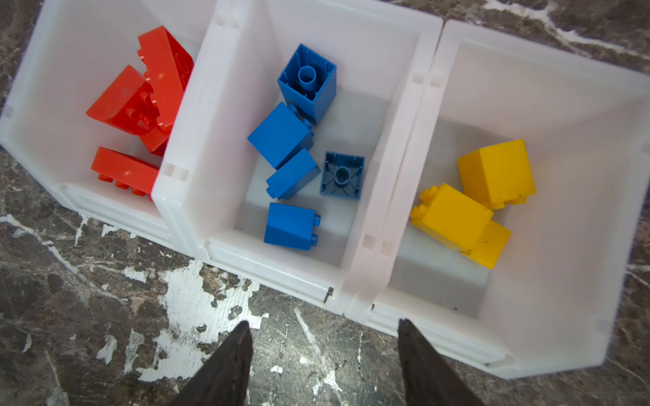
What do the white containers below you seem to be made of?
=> Plastic
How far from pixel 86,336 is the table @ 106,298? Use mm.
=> I get 37mm.
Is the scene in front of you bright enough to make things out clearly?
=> Yes, it's well lit
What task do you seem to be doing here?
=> Sorting toy bricks by colour
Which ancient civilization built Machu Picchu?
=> The Inca built Machu Picchu.
